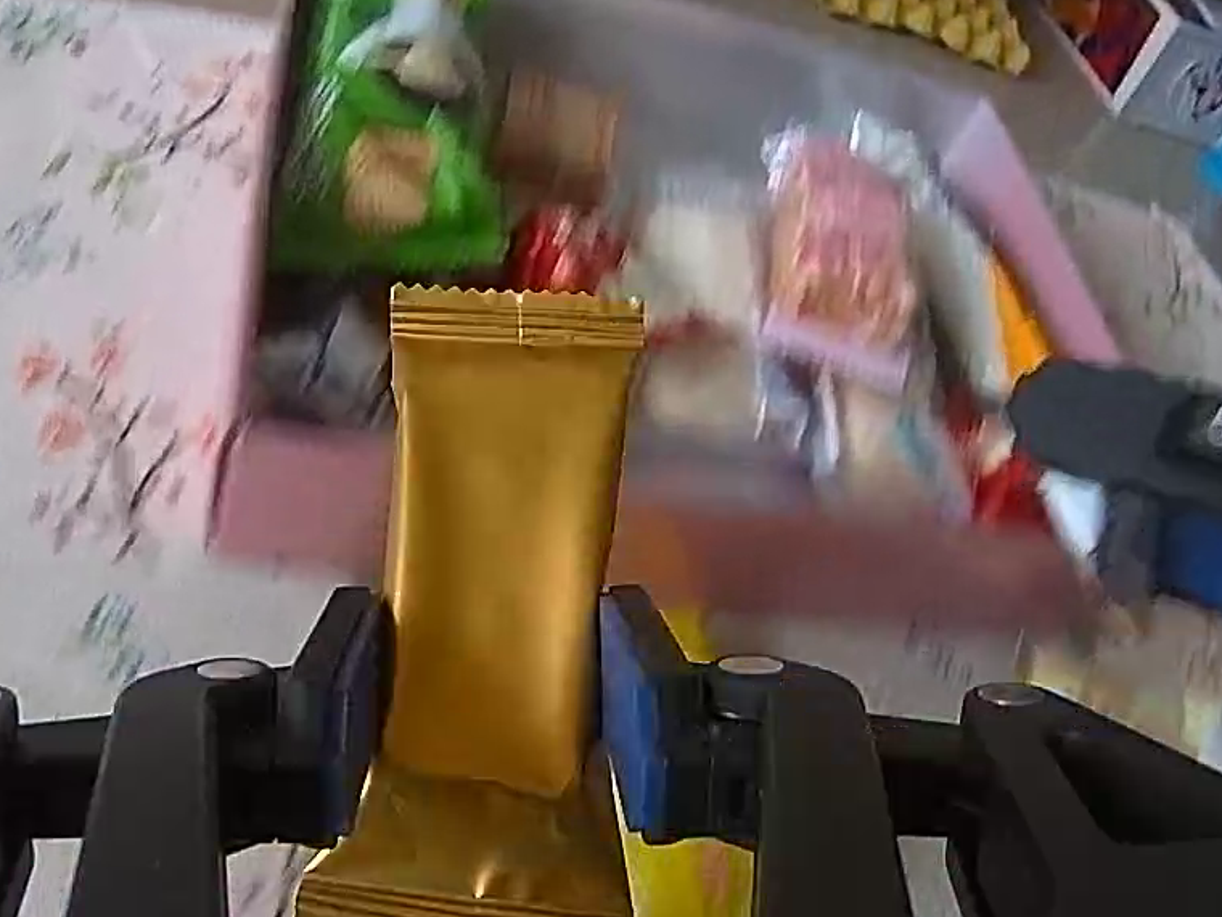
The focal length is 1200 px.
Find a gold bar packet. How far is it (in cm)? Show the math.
Location: (510, 388)
Edge pixels: (389, 538), (609, 548)
Span in the image = √((609 − 389)² + (548 − 538)²) = 220 px
Real span ≈ 2.7 cm
Distance from the camera = focal length × real span / span in the image = 1200 × 2.7 / 220 = 14.7 cm
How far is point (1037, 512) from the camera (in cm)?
27.5
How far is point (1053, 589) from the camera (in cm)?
27.6
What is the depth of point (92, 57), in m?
0.335
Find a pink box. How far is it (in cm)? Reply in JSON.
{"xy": [706, 84], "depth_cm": 38.6}
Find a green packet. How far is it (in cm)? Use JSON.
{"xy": [385, 171], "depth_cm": 28.0}
